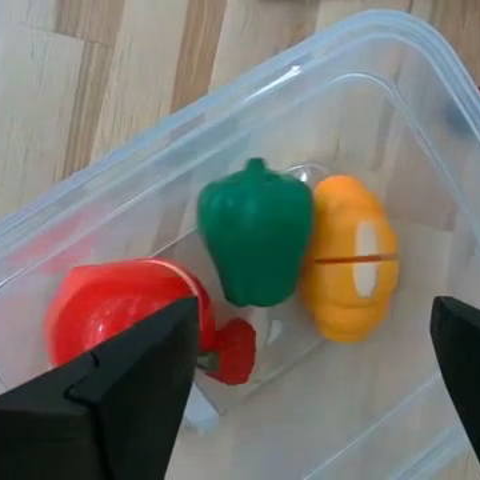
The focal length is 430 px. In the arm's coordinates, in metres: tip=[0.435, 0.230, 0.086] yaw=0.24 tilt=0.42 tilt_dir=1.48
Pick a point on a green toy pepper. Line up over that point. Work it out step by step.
Green toy pepper: pixel (254, 206)
Spot straight below the gripper: (292, 301)
Offset right in the picture ≈ -0.015 m
Offset up in the picture ≈ 0.035 m
Picture right, in the arm's axes = (cos(yaw), sin(yaw)) = (cos(0.24), sin(0.24)) = (0.971, 0.238)
Picture up, in the arm's axes = (-sin(yaw), cos(yaw)) = (-0.238, 0.971)
Move = offset right × picture right + offset up × picture up = -0.015 × (0.971, 0.238) + 0.035 × (-0.238, 0.971) = (-0.023, 0.030) m
New position = tip + move = (0.435, 0.230) + (-0.023, 0.030) = (0.412, 0.260) m
Length of the move = √((-0.023)² + 0.030²) = 0.038 m
Lined up before moving (within 0.02 m)? 0.038 ≥ 0.02, so no
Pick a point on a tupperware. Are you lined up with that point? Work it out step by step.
Tupperware: pixel (360, 106)
Spot straight below the gripper: (292, 301)
Offset right in the picture ≈ 0.041 m
Offset up in the picture ≈ 0.091 m
Picture right, in the arm's axes = (cos(yaw), sin(yaw)) = (cos(0.24), sin(0.24)) = (0.971, 0.238)
Picture up, in the arm's axes = (-sin(yaw), cos(yaw)) = (-0.238, 0.971)
Move = offset right × picture right + offset up × picture up = 0.041 × (0.971, 0.238) + 0.091 × (-0.238, 0.971) = (0.018, 0.098) m
New position = tip + move = (0.435, 0.230) + (0.018, 0.098) = (0.453, 0.328) m
Length of the move = √(0.018² + 0.098²) = 0.100 m
Lined up (within 0.02 m)? 0.100 ≥ 0.02, so no
